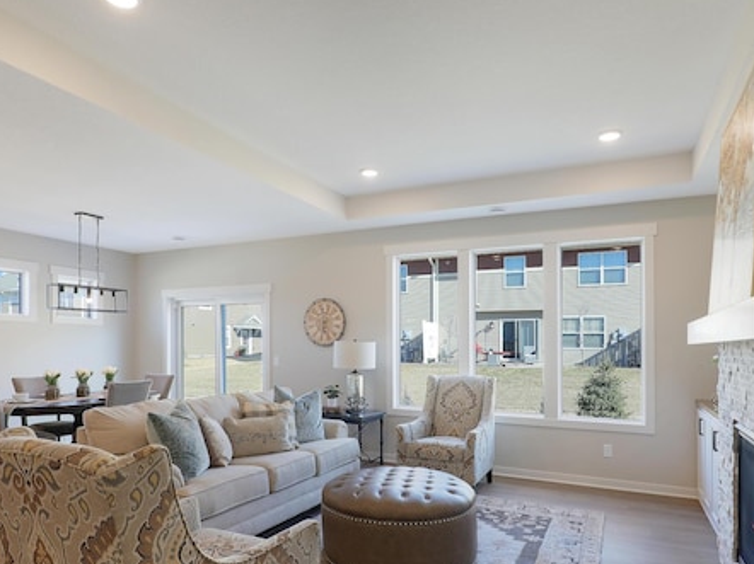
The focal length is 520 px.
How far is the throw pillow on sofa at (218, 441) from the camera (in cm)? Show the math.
Opposite edges: (208, 415), (222, 467)
Real size ≈ 36.6 cm
Apparent size = √((222 − 208)² + (467 − 415)²) = 54 px
Depth = focal length × real size ÷ apparent size = 520 × 36.6 ÷ 54 = 352.4 cm
